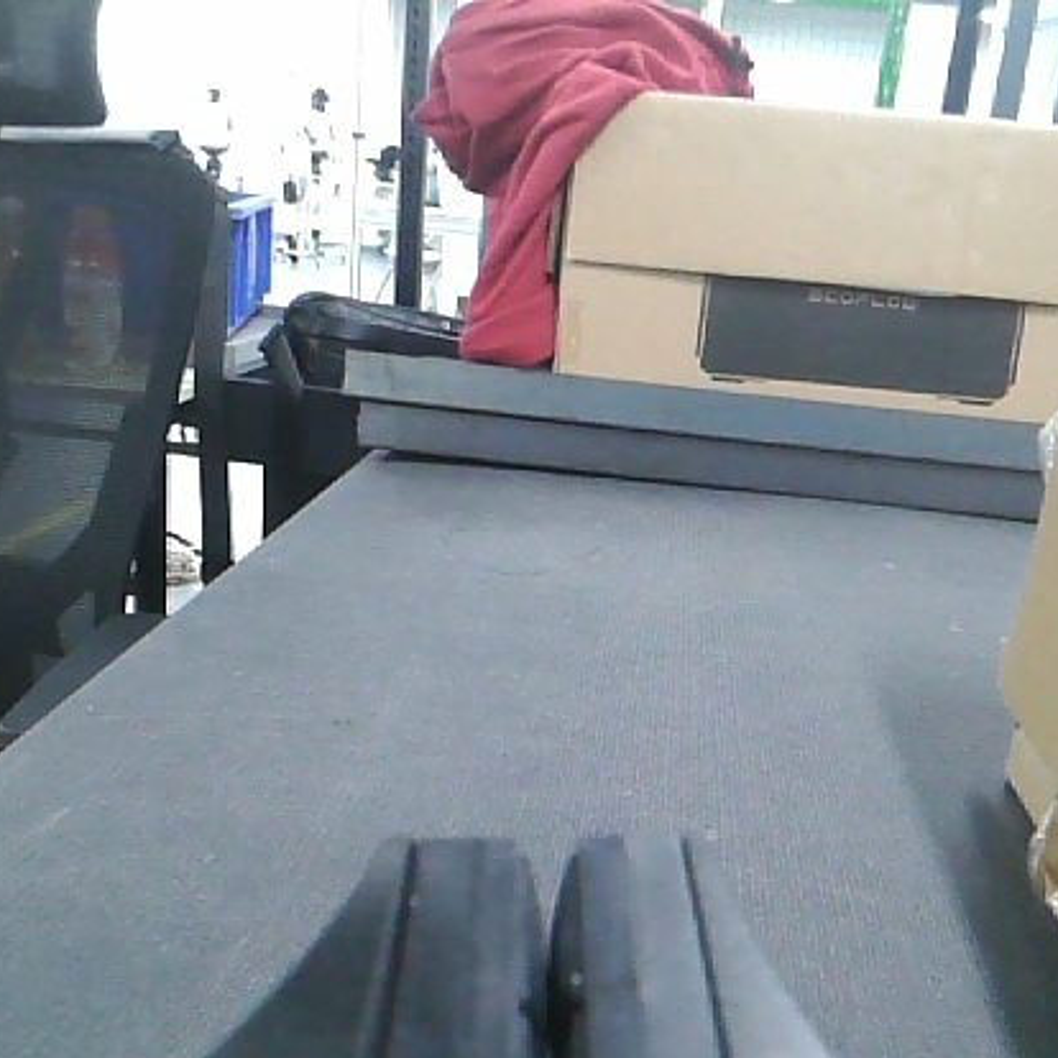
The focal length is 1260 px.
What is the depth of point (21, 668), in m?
1.111
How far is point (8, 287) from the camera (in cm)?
107.2
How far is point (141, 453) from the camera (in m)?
1.094
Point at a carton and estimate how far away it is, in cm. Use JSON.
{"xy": [893, 261], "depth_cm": 96.4}
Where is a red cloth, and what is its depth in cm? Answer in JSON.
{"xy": [530, 75], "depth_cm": 98.3}
